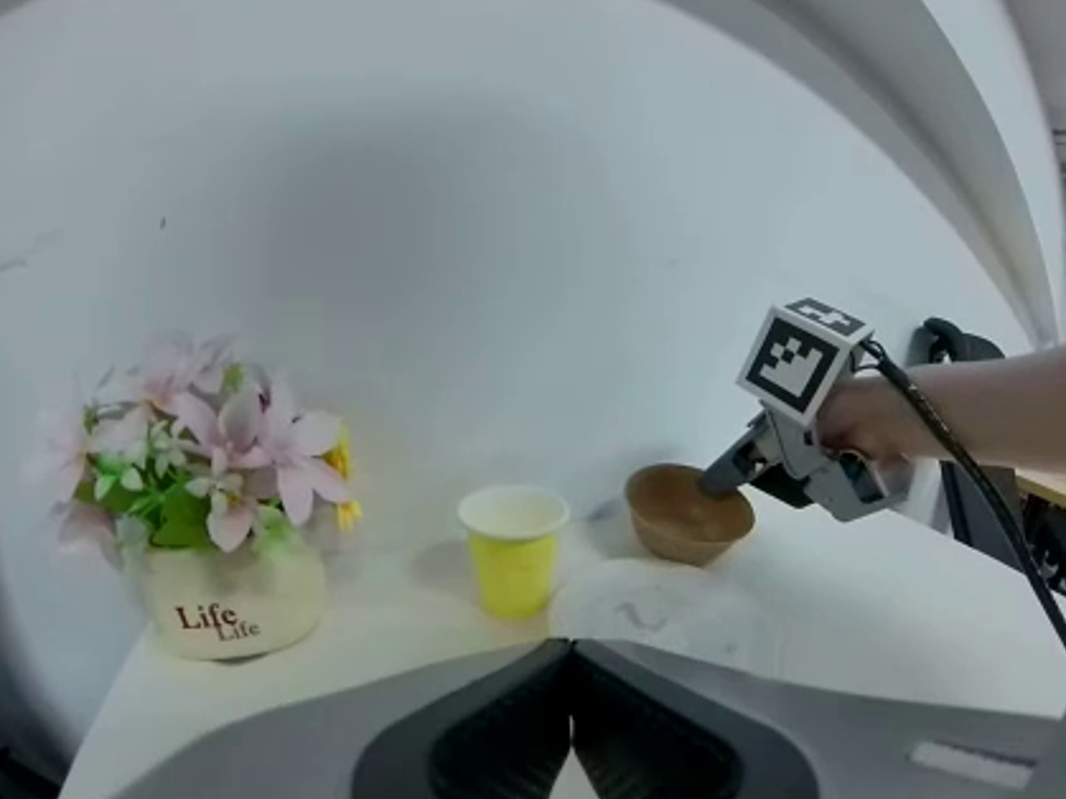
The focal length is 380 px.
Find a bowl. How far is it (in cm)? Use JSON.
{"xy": [683, 512], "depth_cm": 37.1}
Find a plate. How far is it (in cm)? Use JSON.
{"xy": [644, 619], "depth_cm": 25.6}
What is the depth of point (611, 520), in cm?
40.4
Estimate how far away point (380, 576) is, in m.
0.291
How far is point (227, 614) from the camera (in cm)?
17.5
